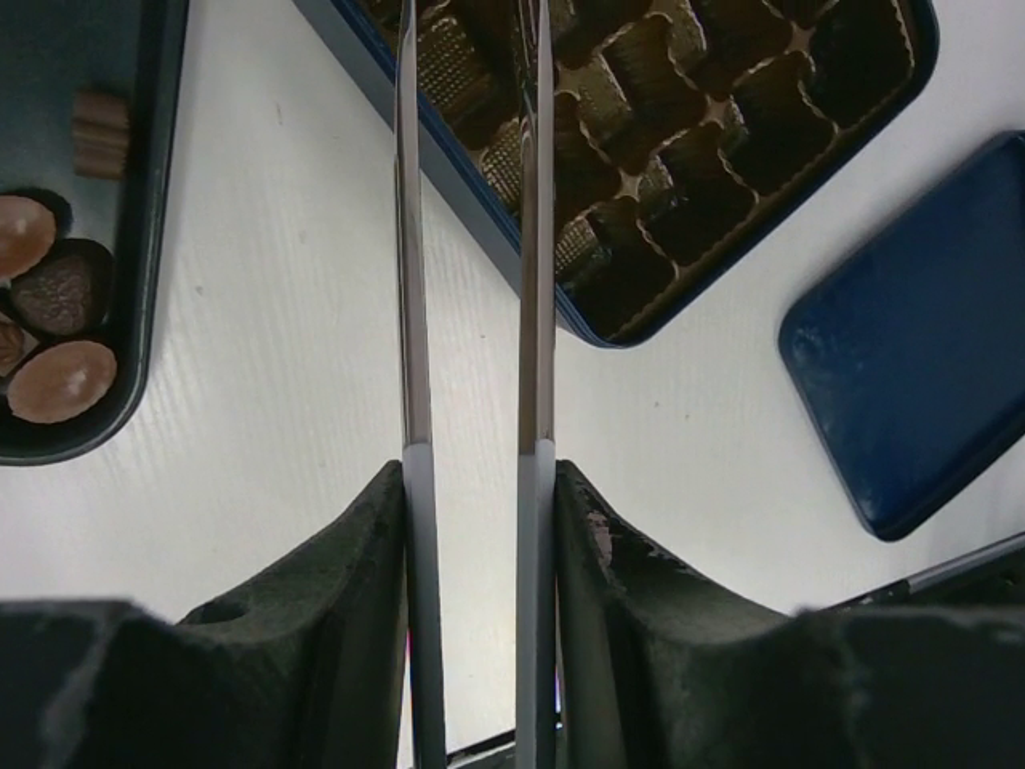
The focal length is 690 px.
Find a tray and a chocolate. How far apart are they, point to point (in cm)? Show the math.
Tray: pixel (936, 345), depth: about 39.4 cm
Chocolate: pixel (63, 380), depth: about 23.7 cm
Difference in the image plane: about 40.4 cm
Depth difference = 39.4 - 23.7 = 15.7 cm
Straight-line distance = sqrt(difference in the image plane^2 + depth difference^2) = sqrt(40.4^2 + 15.7^2) = 43.3 cm
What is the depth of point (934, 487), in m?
0.434
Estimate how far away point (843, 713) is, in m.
0.031
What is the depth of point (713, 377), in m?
0.352
